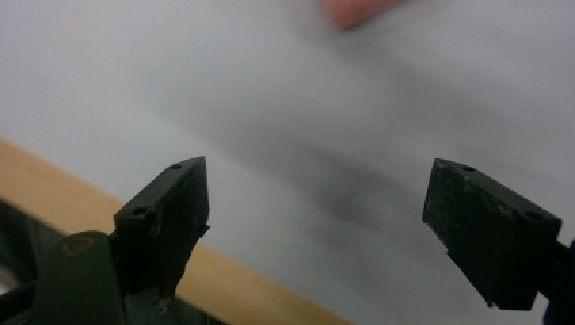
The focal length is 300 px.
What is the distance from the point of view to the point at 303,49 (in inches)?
5.56

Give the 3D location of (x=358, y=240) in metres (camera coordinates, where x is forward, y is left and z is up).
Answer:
(0.147, -0.036, -0.039)

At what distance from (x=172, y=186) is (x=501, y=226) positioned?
79mm

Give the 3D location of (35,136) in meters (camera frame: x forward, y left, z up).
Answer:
(0.160, 0.138, 0.014)

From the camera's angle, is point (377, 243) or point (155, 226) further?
point (377, 243)

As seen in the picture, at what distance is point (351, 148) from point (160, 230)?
0.100m

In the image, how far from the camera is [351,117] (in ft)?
0.466

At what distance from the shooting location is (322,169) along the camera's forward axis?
0.146 m

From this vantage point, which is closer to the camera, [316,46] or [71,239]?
[71,239]

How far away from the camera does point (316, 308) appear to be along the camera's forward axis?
0.153m

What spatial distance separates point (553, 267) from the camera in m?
0.062

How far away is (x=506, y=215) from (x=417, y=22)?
4.09 inches

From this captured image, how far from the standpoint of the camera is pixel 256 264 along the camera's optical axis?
0.506ft

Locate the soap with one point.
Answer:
(353, 11)

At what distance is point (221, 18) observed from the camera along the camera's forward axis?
0.144 m

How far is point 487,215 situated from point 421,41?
0.095 metres

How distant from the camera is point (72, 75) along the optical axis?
0.155m

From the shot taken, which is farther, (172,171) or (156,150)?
(156,150)
